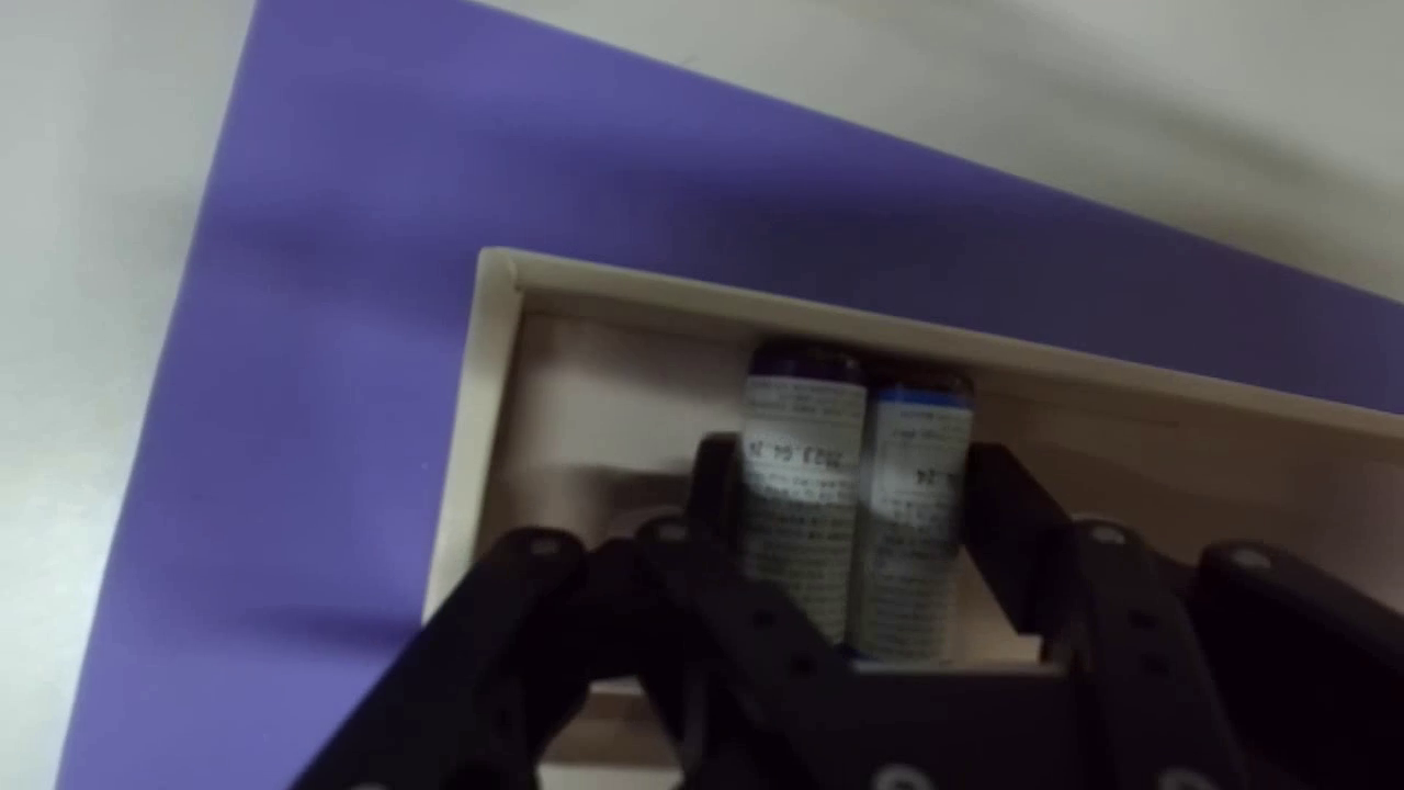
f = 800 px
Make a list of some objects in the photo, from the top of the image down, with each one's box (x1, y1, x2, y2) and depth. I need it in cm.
1. purple mat: [60, 0, 1404, 790], 15.2 cm
2. shallow wooden box: [426, 249, 1404, 765], 16.1 cm

